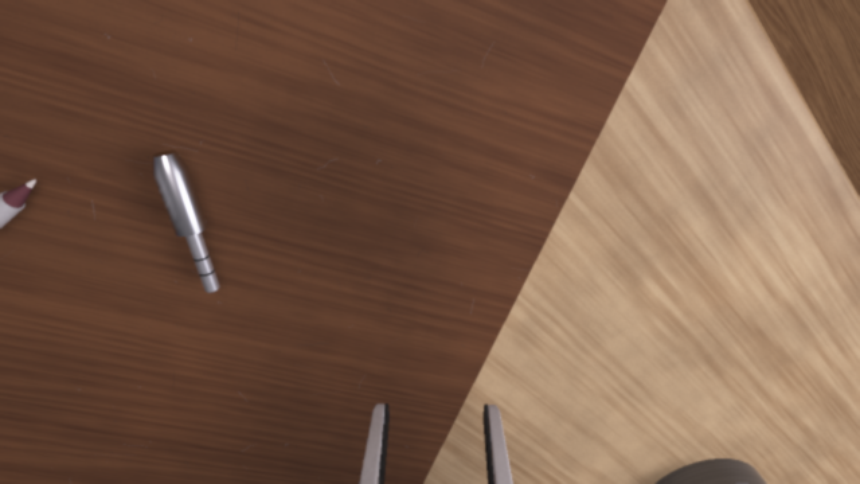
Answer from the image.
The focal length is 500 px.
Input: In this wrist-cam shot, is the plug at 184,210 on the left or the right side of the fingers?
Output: left
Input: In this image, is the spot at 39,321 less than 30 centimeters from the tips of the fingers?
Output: yes
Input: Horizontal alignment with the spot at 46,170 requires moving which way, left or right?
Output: left
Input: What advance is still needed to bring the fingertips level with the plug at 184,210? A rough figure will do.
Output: approximately 10 centimeters
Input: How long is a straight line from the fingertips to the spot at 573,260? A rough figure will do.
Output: approximately 15 centimeters
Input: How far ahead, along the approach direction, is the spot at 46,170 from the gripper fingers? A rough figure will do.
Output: approximately 11 centimeters
